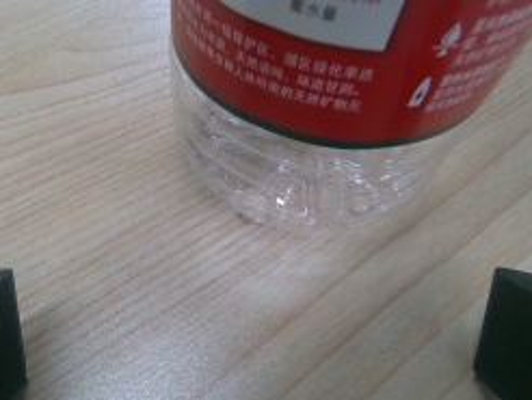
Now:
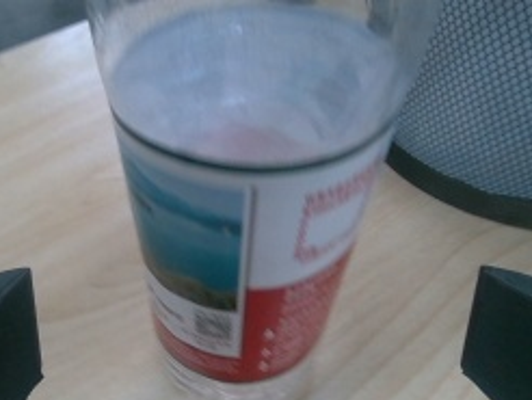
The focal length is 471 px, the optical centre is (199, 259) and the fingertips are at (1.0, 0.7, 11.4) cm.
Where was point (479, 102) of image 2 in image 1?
out of view
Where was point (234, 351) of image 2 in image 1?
[377, 34]
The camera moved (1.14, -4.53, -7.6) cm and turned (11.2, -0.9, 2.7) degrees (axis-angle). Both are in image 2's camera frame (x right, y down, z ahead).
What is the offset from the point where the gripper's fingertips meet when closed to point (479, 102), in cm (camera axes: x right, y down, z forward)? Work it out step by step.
Same point in image 1: out of view, so can't triangulate
Depth: about 20.6 cm
Right of the camera: about 12.4 cm
Down from the camera: about -7.0 cm
Offset = (right, down, depth) - fingertips = (12.4, -7.0, 20.6) - (1.0, 0.7, 11.4) = (11.4, -7.7, 9.2) cm
Between the fingers? no
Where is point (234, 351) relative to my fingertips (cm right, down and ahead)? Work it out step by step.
Same point in image 1: (377, 34)
Lens distortion: small
Corrected for the turn = (377, 34) rotated by (-11.2, 0.9, -2.7) degrees = (365, 130)
Parallax in y = 130 - 351 = -221 px
Pixels from centre = 130 - 259 = -129 px
Depth = (focal length * move down - pixels from centre * move ahead) / parallax = (471 * (-4.53) - (-129) * (-7.6)) / (-221) = (-2133.63 - 980.4) / (-221) = -3114.03 / (-221) = 14.1 cm
Right of the camera = (x - centre x) * depth / focal length = (234 - 199) * 14.1 / 471 = 1.0 cm
Down from the camera = (y - centre y) * depth / focal length = (351 - 259) * 14.1 / 471 = 2.8 cm
Offset = (right, down, depth) - fingertips = (1.0, 2.8, 14.1) - (1.0, 0.7, 11.4) = (0.0, 2.1, 2.7) cm
Between the fingers? no
